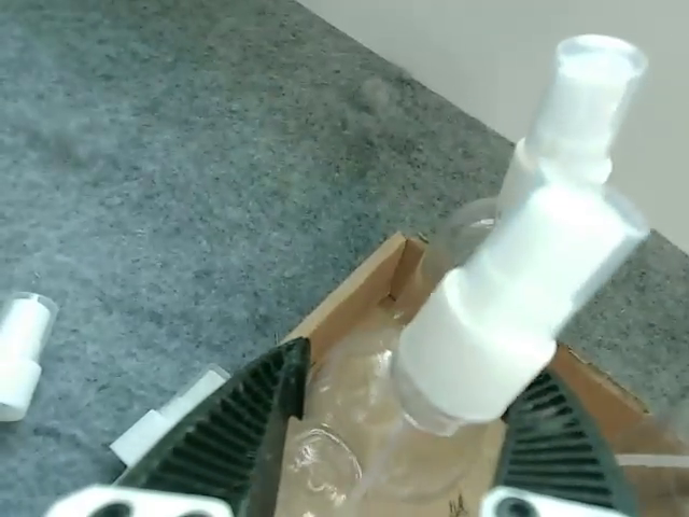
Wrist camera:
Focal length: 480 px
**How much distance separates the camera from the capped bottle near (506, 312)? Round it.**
0.09 meters

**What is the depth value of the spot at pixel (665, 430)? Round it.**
0.18 meters

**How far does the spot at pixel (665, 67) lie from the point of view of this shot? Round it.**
0.24 meters

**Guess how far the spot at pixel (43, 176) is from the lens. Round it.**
0.22 meters

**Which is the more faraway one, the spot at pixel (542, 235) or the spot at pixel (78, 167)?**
the spot at pixel (78, 167)

